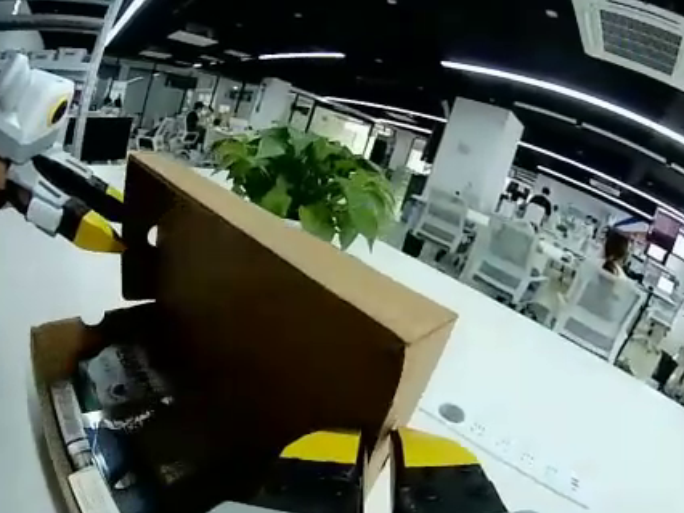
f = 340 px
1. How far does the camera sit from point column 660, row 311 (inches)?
118.7 inches
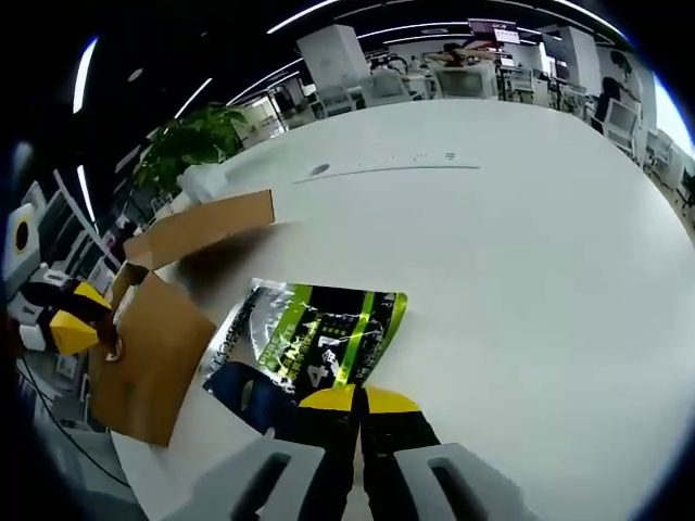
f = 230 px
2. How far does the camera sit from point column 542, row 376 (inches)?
3.5 inches
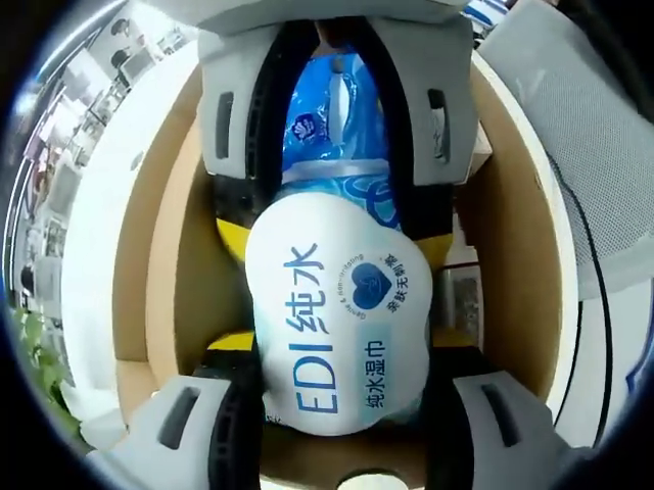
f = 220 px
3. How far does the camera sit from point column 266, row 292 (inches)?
3.1 inches
